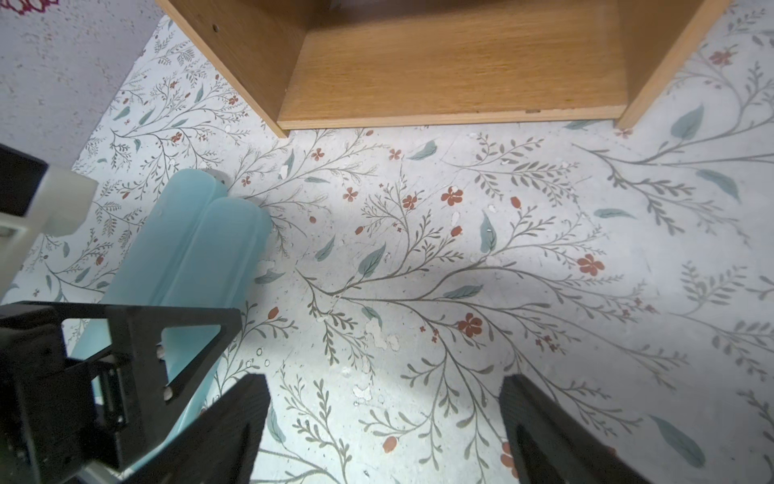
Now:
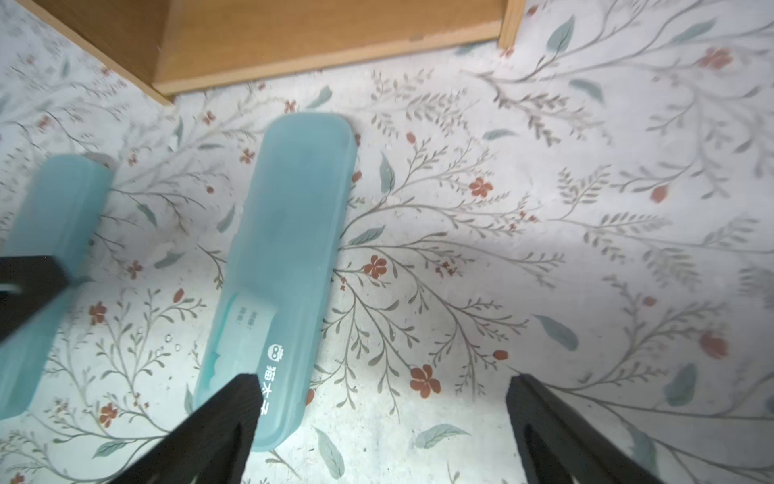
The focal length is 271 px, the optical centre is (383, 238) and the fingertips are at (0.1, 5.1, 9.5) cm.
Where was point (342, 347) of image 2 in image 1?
[429, 401]
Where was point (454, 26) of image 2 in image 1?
[574, 104]
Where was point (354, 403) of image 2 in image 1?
[437, 464]
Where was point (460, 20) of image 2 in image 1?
[581, 99]
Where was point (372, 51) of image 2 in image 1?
[485, 117]
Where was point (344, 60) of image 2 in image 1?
[454, 121]
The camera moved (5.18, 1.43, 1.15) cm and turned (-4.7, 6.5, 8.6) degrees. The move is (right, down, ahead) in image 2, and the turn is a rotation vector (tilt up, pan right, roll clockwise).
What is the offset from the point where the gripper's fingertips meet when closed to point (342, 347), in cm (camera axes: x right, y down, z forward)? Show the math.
In image 1: (429, 401)
Lens distortion: small
Corrected for the turn = (429, 401) rotated by (4.7, -6.5, -8.6) degrees = (417, 364)
Shift in x = 417 − 342 = 75 px
Pixels from centre = 417 − 383 = 34 px
Depth = (focal length × move right − pixels from centre × move ahead) ÷ shift = (271 × 5.18 − 34 × 1.15) ÷ 75 = (1403.78 − 39.1) ÷ 75 = 1364.68 ÷ 75 = 18.2 cm
Right of the camera ≈ -2.7 cm
Down from the camera ≈ 6.8 cm
Offset = (right, down, depth) − fingertips = (-2.7, 6.8, 18.2) − (0.1, 5.1, 9.5) = (-2.8, 1.7, 8.7) cm
If I closed now, would that point be between the fingertips? no
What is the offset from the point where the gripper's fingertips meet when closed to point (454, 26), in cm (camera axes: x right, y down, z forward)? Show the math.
In image 1: (574, 104)
Lens distortion: small
Corrected for the turn = (574, 104) rotated by (4.7, -6.5, -8.6) degrees = (516, 61)
Shift in x = 516 − 454 = 62 px
Pixels from centre = 516 − 383 = 133 px
Depth = (focal length × move right − pixels from centre × move ahead) ÷ shift = (271 × 5.18 − 133 × 1.15) ÷ 62 = (1403.78 − 152.95) ÷ 62 = 1250.83 ÷ 62 = 20.2 cm
Right of the camera ≈ 5.3 cm
Down from the camera ≈ -14.8 cm
Offset = (right, down, depth) − fingertips = (5.3, -14.8, 20.2) − (0.1, 5.1, 9.5) = (5.2, -19.9, 10.7) cm
If I closed now, would that point be between the fingertips? no
